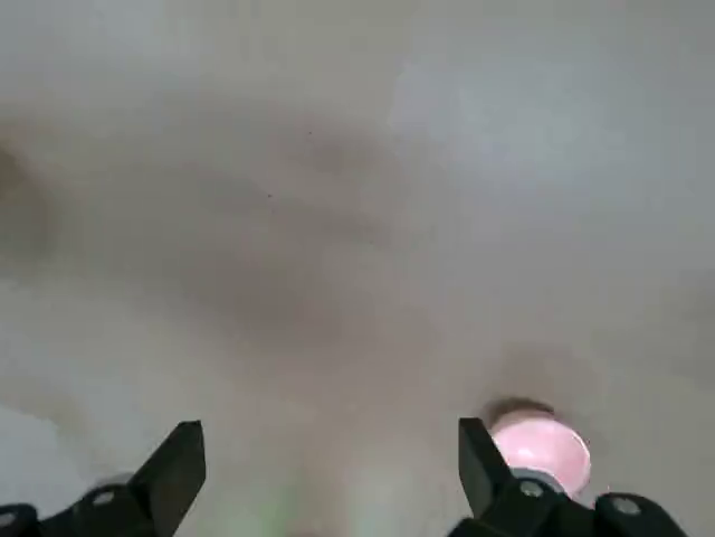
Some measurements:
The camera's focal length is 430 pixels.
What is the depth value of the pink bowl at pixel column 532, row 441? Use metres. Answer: 0.547 m
